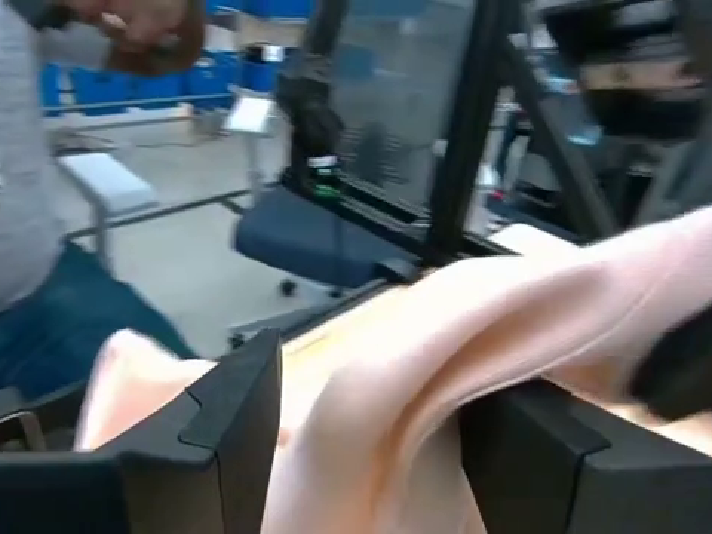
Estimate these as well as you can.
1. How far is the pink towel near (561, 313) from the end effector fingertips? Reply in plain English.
Roughly 4.4cm.
